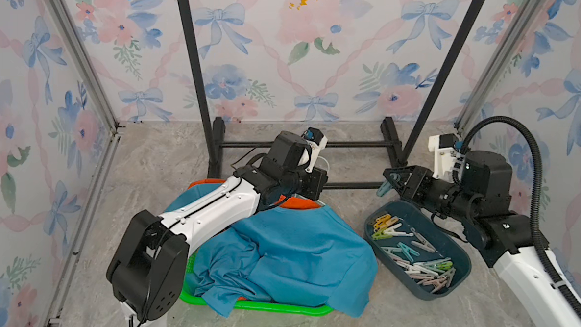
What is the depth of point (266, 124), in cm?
124.7
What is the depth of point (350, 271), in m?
0.801
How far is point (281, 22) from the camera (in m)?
0.998
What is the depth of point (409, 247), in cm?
94.1
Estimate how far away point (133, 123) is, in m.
1.257
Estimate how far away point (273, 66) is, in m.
1.104
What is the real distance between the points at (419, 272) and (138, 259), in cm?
69.7
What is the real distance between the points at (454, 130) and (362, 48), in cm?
46.6
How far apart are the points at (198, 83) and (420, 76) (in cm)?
69.5
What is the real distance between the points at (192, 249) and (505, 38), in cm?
103.5
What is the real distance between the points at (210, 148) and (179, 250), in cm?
58.7
